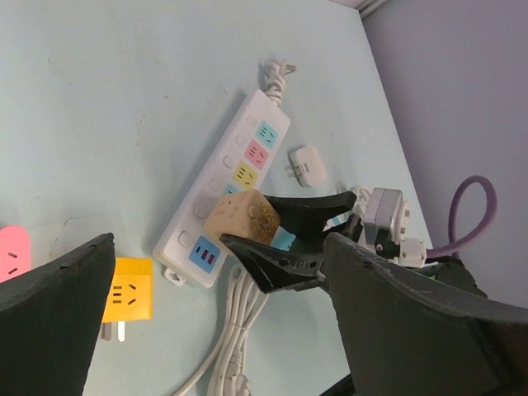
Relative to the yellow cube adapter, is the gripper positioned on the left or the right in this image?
Right
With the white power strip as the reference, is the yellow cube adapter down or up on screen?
Down
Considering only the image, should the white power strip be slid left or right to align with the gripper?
Left
